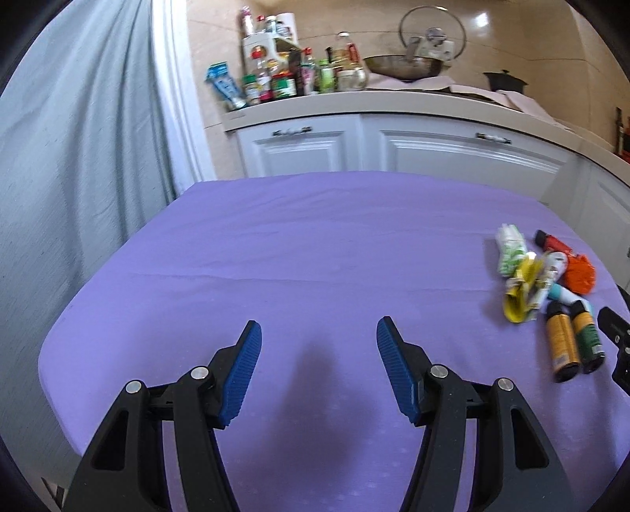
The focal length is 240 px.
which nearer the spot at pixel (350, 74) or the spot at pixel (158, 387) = The spot at pixel (158, 387)
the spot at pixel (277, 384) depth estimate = 5.6 in
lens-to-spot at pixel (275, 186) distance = 16.3 in
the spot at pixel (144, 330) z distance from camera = 7.3 in
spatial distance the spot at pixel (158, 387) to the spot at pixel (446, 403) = 3.9 in
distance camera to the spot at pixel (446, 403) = 2.3 in
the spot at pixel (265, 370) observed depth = 6.0 in
